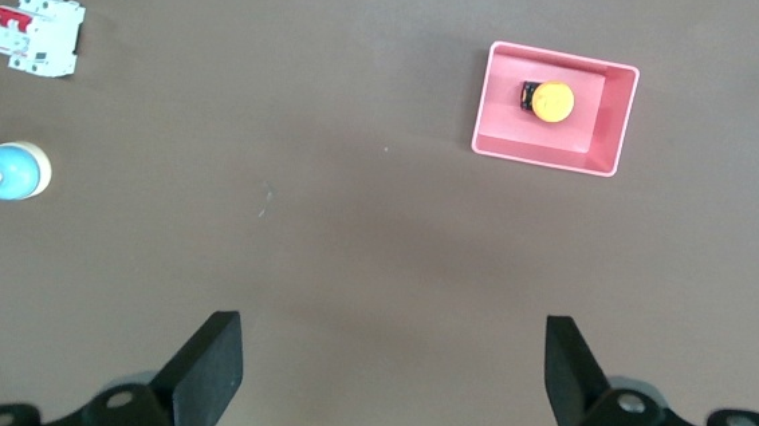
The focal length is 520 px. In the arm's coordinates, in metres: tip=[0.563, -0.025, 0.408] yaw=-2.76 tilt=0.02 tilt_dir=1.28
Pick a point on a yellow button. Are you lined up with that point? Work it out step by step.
Yellow button: at (553, 103)
Going straight down, the gripper lands at: (423, 145)
Error right in the picture: about 0.121 m
Error up in the picture: about 0.050 m
Picture right, in the arm's axes = (cos(yaw), sin(yaw)) = (cos(-2.76), sin(-2.76)) = (-0.928, -0.372)
Picture up, in the arm's axes = (-sin(yaw), cos(yaw)) = (0.372, -0.928)
Move = error right * picture right + error up * picture up = 0.121 * (-0.928, -0.372) + 0.050 * (0.372, -0.928) = (-0.094, -0.091) m
Target = tip + move = (0.563, -0.025) + (-0.094, -0.091) = (0.469, -0.116) m
Distance to move = sqrt((-0.094)^2 + (-0.091)^2) = 0.131 m
Lined up (within 0.02 m)? 0.131 >= 0.02, so no
